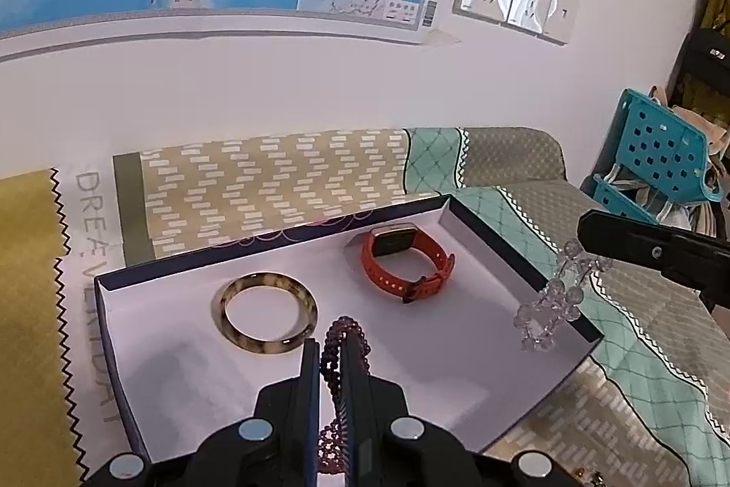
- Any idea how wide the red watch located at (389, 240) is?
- Roughly 6.7 cm
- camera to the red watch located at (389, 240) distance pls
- Roughly 31.8 cm
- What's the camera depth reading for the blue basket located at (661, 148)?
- Roughly 62.6 cm
